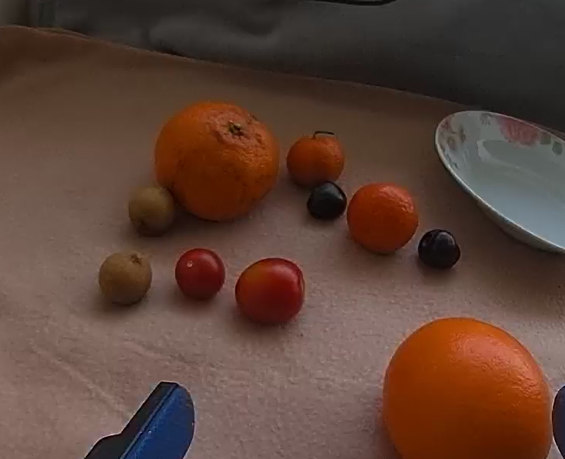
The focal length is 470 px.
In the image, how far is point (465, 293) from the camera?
255mm

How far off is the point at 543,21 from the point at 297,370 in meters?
0.352

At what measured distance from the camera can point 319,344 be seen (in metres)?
0.216

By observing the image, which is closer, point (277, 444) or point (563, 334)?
point (277, 444)

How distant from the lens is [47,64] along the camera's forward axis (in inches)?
14.22

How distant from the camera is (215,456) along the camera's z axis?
0.168 metres

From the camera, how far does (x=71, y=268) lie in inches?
8.97

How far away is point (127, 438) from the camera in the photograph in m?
0.089

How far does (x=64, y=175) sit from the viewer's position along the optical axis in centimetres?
28.0

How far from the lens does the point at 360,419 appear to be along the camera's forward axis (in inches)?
7.37

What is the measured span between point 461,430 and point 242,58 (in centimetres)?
34.1

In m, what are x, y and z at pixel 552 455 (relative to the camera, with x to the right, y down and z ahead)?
(0.122, 0.106, 0.174)

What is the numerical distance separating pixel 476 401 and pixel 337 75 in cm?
31.7

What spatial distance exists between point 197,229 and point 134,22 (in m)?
0.244

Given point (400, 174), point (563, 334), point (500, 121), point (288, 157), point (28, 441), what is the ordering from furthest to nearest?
point (500, 121)
point (400, 174)
point (288, 157)
point (563, 334)
point (28, 441)

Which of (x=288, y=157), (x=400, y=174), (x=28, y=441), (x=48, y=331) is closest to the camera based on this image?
(x=28, y=441)

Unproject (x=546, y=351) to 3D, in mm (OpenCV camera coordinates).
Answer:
(142, 67, 222)

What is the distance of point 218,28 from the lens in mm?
382

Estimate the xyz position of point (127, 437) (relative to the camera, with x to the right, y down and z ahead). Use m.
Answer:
(-0.035, 0.042, 0.089)

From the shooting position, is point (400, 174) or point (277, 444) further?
point (400, 174)

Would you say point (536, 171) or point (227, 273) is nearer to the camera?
point (227, 273)

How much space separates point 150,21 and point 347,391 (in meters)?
0.357

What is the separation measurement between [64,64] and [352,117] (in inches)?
10.20
